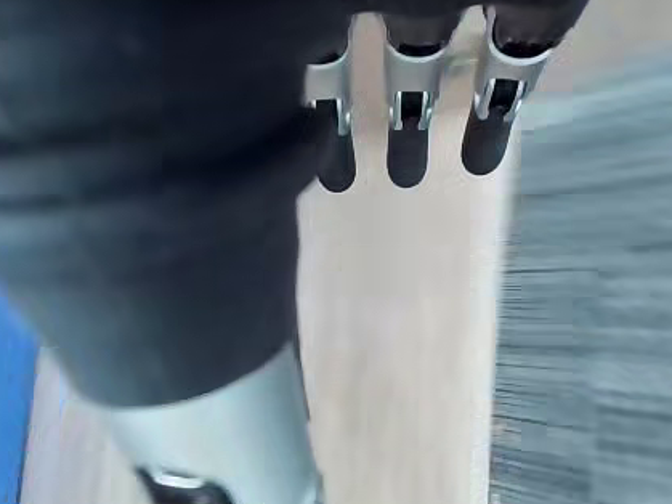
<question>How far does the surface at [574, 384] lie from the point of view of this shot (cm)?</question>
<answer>The depth is 53.1 cm.</answer>
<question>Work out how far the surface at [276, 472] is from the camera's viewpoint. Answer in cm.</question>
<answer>The surface at [276, 472] sits about 6.6 cm away.</answer>
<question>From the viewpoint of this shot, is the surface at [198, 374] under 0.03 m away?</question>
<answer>No</answer>
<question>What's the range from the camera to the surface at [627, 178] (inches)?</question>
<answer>Around 21.1 in.</answer>
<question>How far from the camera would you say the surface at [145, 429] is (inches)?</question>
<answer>The depth is 2.5 in.</answer>
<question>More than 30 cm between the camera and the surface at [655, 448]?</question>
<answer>Yes</answer>
